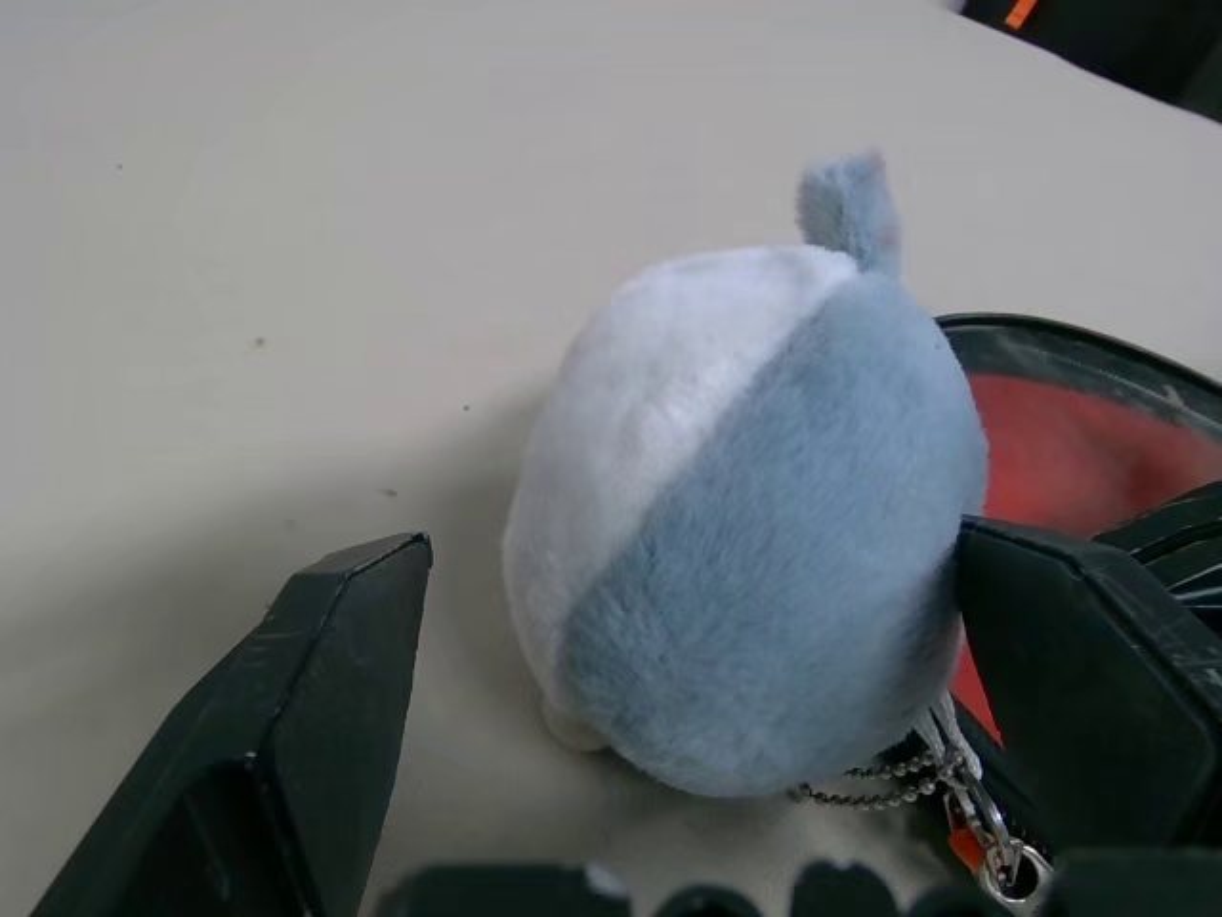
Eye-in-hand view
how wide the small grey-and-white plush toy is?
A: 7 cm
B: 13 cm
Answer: A
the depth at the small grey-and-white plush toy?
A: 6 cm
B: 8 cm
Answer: B
